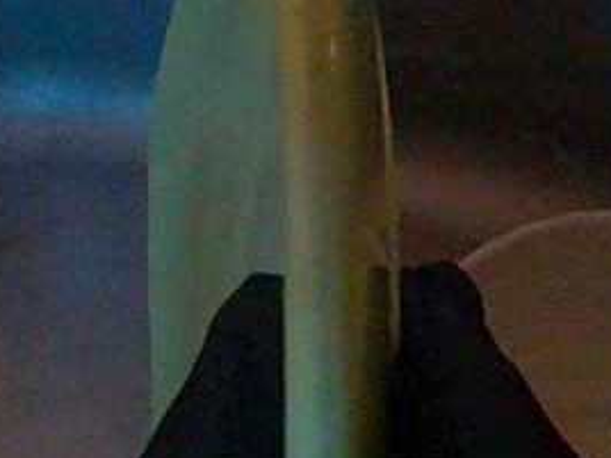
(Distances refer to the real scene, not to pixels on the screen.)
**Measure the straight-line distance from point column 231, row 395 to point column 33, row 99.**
about 32.7 centimetres

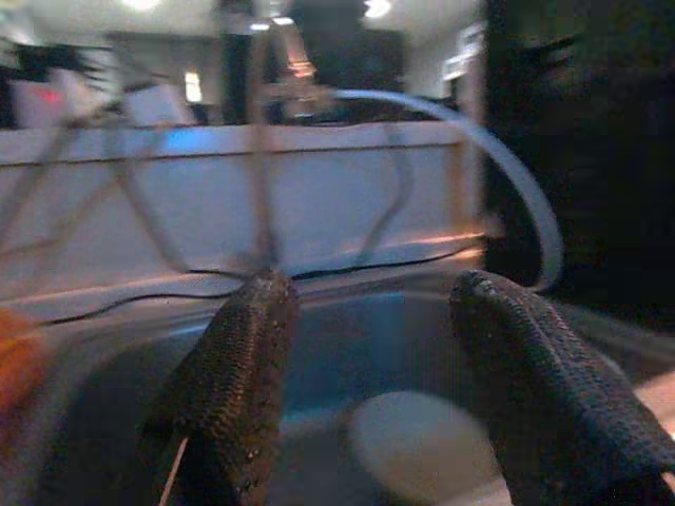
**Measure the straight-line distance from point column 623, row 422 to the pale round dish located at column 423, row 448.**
about 49.5 centimetres

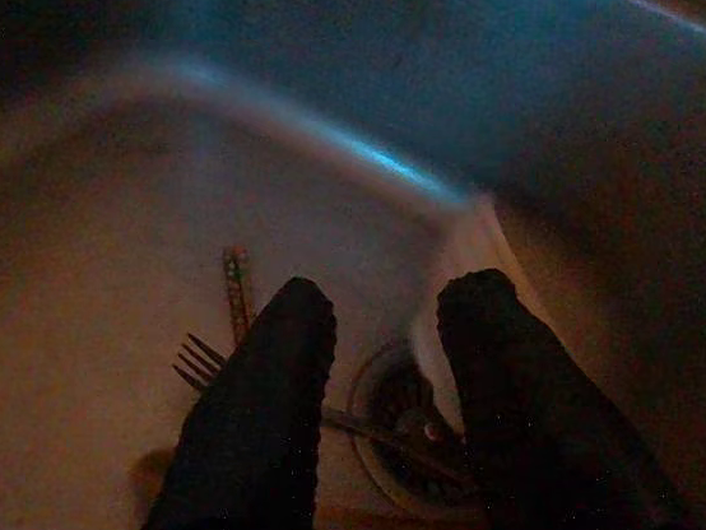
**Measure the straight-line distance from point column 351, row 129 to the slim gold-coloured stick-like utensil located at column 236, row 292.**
about 14.3 centimetres

